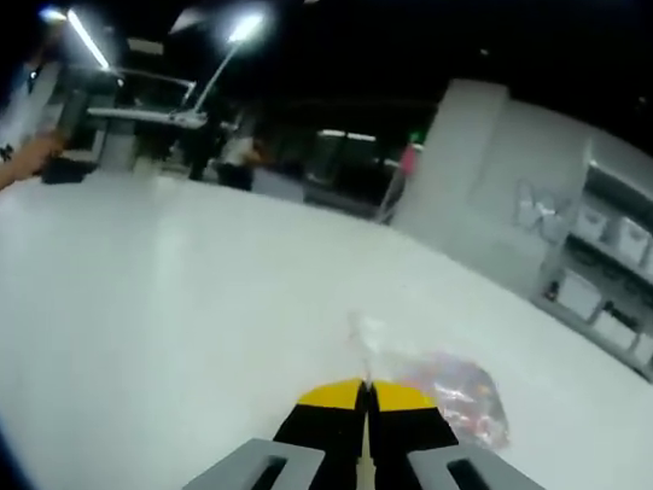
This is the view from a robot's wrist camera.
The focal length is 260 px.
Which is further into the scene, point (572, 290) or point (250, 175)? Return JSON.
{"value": "point (250, 175)"}
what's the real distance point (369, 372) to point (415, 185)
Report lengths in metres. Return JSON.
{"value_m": 2.59}
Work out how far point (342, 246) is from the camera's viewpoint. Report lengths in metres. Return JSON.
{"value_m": 0.43}
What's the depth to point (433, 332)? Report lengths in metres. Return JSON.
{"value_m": 0.23}
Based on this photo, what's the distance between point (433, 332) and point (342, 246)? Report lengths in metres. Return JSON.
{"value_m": 0.23}
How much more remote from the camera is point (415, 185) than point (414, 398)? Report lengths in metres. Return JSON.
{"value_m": 2.40}
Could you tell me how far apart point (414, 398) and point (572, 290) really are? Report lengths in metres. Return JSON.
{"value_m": 2.13}
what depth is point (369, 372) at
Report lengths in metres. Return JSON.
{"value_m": 0.14}
